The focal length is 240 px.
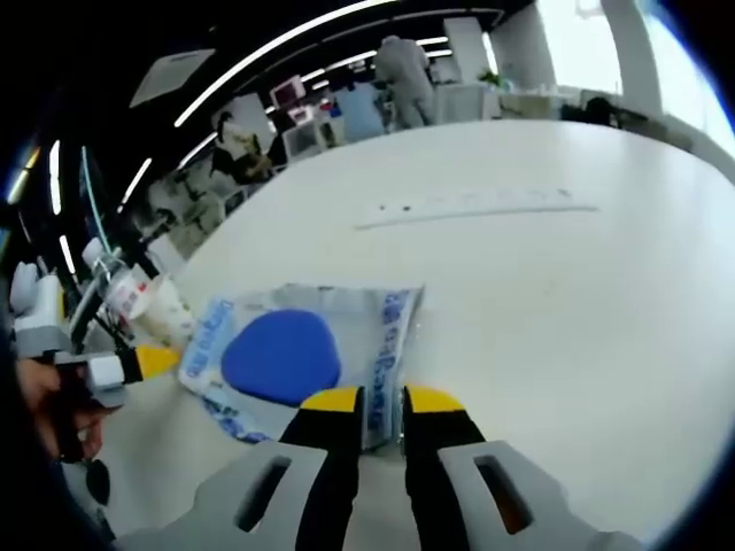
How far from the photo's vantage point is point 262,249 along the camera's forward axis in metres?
0.325

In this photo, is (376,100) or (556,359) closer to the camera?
(556,359)

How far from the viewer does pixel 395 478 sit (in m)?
0.092

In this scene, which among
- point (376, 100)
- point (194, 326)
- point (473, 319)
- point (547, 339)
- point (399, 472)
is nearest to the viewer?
point (399, 472)

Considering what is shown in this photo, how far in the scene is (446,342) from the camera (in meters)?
0.143

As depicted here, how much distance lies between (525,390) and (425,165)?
373mm

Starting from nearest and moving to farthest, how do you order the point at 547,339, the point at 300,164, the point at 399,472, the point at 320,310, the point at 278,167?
1. the point at 399,472
2. the point at 547,339
3. the point at 320,310
4. the point at 300,164
5. the point at 278,167

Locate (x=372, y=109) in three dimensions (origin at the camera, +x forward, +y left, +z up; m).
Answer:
(1.869, 0.056, 1.590)

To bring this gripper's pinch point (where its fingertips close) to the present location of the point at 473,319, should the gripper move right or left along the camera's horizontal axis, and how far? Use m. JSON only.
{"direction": "right", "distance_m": 0.050}

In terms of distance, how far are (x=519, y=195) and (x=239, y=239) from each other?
1.498ft

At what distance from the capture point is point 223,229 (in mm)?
512

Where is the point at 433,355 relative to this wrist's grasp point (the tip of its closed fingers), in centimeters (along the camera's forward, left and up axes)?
(1.2, -2.2, 1.0)

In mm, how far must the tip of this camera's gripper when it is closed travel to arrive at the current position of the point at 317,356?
54

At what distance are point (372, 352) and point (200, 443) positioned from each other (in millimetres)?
168

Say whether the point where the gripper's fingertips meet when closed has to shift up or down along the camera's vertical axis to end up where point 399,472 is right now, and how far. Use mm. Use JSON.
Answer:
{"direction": "down", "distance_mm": 41}

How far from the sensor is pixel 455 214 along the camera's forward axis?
24.3 cm

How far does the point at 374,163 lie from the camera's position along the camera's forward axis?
47.1 cm

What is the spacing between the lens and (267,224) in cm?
39.9

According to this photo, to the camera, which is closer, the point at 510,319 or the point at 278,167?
the point at 510,319

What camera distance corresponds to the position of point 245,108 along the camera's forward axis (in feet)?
11.636

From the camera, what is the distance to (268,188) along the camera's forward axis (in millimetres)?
656

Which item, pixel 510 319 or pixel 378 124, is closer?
pixel 510 319

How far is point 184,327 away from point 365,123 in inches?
90.94

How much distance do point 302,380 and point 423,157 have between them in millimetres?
426

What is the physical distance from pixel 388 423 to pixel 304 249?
23.0 cm

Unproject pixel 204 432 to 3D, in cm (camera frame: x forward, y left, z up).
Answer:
(13.0, 14.1, -12.4)

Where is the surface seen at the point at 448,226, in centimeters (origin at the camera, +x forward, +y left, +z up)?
(23.0, -6.9, 5.2)
